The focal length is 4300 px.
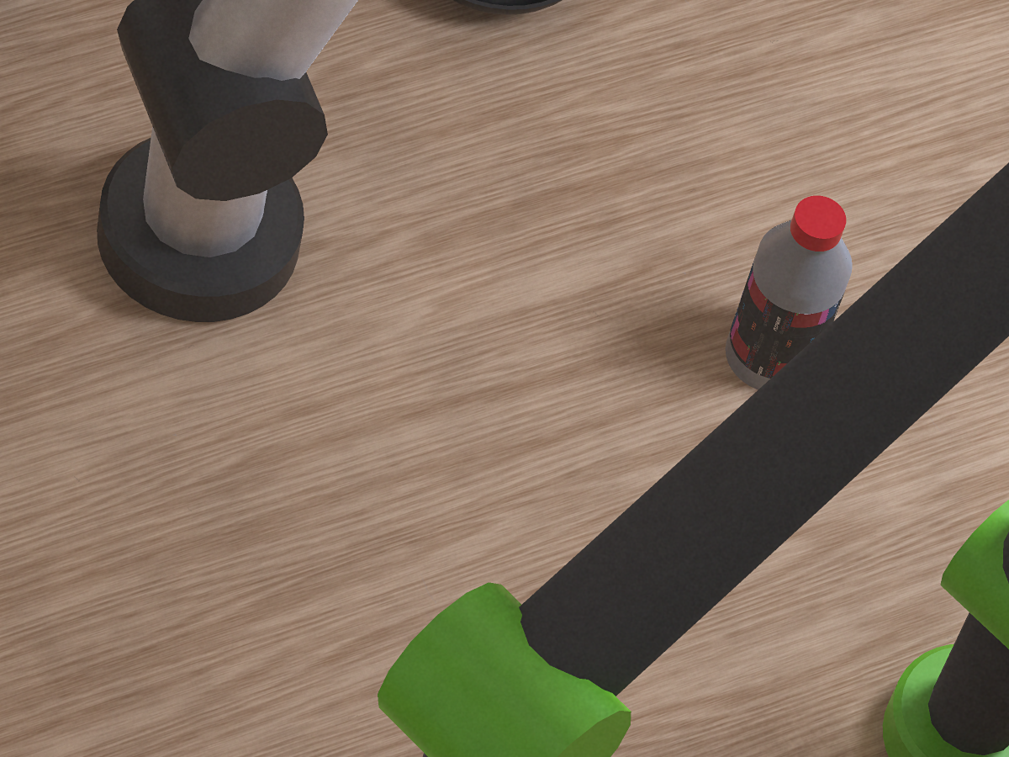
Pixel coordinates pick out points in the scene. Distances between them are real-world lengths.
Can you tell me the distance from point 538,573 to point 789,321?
0.207 m

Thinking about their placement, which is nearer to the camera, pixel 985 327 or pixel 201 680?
pixel 985 327

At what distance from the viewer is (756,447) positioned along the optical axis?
1746 mm

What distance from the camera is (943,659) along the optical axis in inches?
95.62

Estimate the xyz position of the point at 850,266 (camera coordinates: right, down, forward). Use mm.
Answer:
(200, -65, 2484)

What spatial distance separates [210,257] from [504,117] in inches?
9.16

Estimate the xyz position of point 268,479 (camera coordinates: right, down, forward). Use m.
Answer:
(-0.135, 0.058, 2.469)

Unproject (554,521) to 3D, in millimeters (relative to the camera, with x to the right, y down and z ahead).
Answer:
(29, 83, 2482)

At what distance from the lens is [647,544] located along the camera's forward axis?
1.737m

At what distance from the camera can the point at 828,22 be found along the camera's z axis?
2712mm

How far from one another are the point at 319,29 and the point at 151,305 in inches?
9.68

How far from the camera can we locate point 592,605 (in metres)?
1.730

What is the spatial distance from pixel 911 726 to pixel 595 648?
0.706 m

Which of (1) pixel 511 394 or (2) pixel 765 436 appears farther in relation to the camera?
(1) pixel 511 394

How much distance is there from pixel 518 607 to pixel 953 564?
0.583 metres

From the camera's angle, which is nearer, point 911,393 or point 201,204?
point 911,393

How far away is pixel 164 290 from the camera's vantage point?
8.182ft

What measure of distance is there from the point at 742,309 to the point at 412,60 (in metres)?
0.282

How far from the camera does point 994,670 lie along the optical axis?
2.324 meters

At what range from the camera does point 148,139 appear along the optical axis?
100.28 inches

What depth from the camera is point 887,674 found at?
2.459 metres
